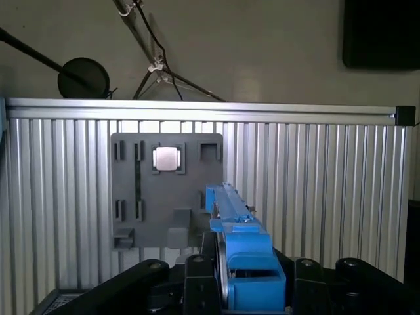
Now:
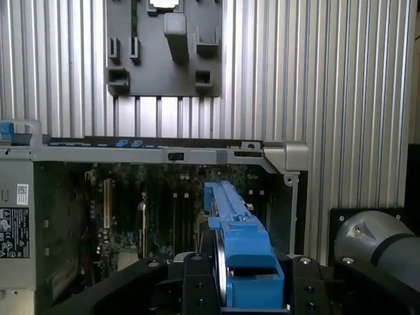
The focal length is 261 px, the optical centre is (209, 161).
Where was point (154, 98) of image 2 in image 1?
[157, 249]
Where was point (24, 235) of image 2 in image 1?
out of view
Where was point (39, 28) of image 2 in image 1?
[46, 186]
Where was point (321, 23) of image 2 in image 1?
[320, 170]
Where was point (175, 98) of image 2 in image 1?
[177, 248]
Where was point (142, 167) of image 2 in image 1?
out of view
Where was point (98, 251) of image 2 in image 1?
out of view
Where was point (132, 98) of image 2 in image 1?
[136, 250]
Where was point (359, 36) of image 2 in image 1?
[357, 181]
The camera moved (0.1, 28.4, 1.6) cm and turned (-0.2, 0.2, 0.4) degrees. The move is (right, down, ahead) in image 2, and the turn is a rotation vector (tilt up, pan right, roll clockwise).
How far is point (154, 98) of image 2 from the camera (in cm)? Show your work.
Same point in image 1: (157, 249)
Lens distortion: small
Corrected for the turn = (157, 249) rotated by (0.2, -0.2, -0.4) degrees = (157, 248)
Disparity in y = 248 - 98 = 150 px
Pixels from centre = 248 - 161 = 87 px
Depth = (focal length × move down - pixels from centre × move ahead) / disparity = (261 × 28.4 - 87 × 1.6) / 150 = (7412.4 - 139.2) / 150 = 7273.2 / 150 = 48.5 cm
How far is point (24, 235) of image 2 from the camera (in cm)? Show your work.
Same point in image 1: out of view, so can't triangulate
Depth by eye ≈ 31.8 cm
